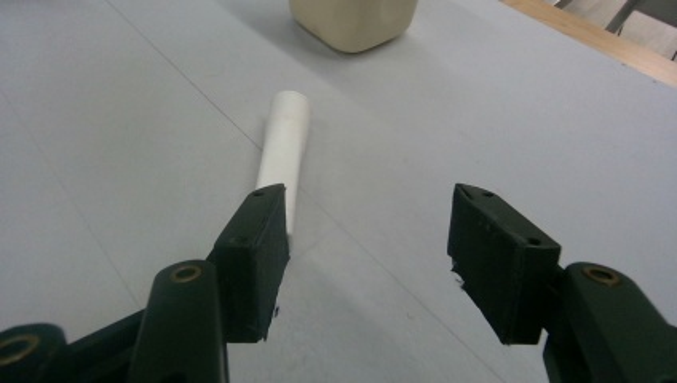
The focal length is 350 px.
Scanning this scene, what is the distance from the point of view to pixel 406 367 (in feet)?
0.47

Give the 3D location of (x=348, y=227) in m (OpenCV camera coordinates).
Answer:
(0.006, 0.019, 0.178)

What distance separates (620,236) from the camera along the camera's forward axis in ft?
0.63

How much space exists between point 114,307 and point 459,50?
289 millimetres

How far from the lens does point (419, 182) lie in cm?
19.9

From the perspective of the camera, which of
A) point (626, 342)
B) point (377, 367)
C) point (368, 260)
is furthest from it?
point (368, 260)

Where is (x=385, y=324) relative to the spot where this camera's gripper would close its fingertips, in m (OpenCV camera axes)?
(0.012, 0.052, 0.039)

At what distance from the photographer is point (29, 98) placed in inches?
8.12

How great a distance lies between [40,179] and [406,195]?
19.1 centimetres

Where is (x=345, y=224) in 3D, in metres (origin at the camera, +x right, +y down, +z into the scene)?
(0.004, 0.017, 0.178)

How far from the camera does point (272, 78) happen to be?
23.9 centimetres

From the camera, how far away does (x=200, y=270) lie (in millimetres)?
65

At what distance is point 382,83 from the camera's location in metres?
0.25

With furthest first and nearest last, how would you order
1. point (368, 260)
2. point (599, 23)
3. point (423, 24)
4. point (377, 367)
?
point (599, 23) > point (423, 24) > point (368, 260) > point (377, 367)

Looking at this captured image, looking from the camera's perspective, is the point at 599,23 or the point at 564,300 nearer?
the point at 564,300

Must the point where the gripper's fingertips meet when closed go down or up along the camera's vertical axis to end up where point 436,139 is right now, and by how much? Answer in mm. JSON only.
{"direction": "up", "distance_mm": 39}

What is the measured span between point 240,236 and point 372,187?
130 millimetres

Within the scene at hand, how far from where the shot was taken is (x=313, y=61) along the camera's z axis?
0.835 ft

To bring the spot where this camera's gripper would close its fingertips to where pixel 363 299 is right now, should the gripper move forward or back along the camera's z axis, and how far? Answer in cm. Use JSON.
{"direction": "forward", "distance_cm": 4.5}

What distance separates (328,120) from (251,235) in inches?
6.27

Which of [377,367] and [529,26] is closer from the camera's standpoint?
[377,367]

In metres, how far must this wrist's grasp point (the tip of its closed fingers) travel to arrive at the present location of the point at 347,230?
0.07

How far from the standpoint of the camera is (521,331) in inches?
2.78

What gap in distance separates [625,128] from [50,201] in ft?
1.18

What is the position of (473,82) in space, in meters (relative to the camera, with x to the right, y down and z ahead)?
(0.102, -0.082, 0.259)

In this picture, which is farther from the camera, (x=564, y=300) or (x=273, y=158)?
(x=273, y=158)

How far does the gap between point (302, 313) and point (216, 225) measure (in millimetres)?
61
